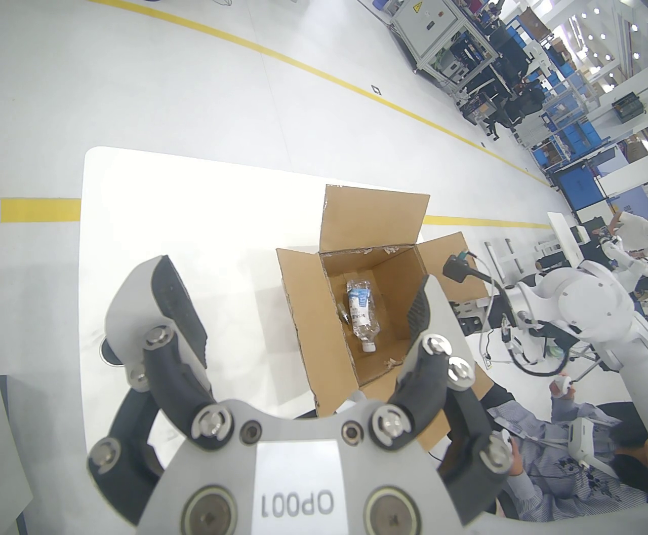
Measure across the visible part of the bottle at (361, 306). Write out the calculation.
Real span ≈ 17.4 cm
Edges: (355, 280), (371, 351)
Apparent span = √((371 - 355)² + (351 - 280)²) = 73 px
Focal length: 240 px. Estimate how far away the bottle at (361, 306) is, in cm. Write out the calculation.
Depth = focal length · real span / apparent span = 240 · 17.4 / 73 = 57.2 cm
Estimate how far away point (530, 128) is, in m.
5.690
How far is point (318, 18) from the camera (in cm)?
266.7
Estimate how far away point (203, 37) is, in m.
1.603
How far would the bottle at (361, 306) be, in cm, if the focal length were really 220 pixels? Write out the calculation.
Depth = focal length · real span / apparent span = 220 · 17.4 / 73 = 52.4 cm
